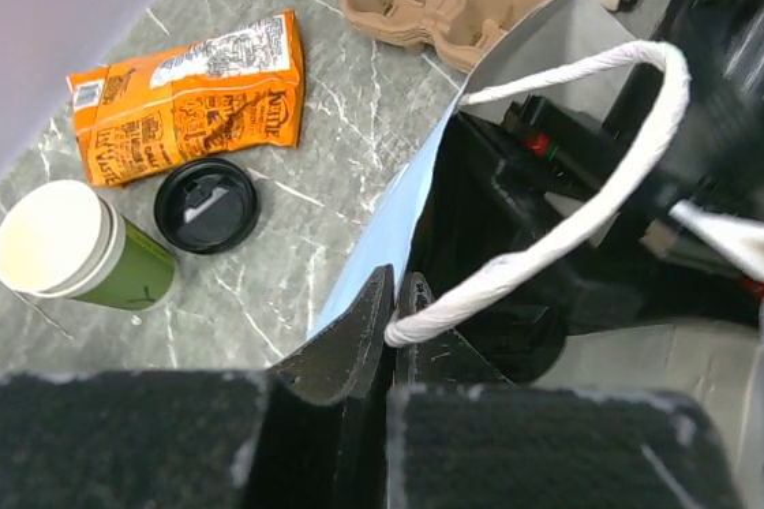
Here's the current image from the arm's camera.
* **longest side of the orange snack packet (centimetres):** 25.1
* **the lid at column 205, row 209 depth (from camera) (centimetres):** 50.7
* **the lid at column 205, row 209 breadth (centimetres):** 9.7
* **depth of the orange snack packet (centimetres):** 53.8
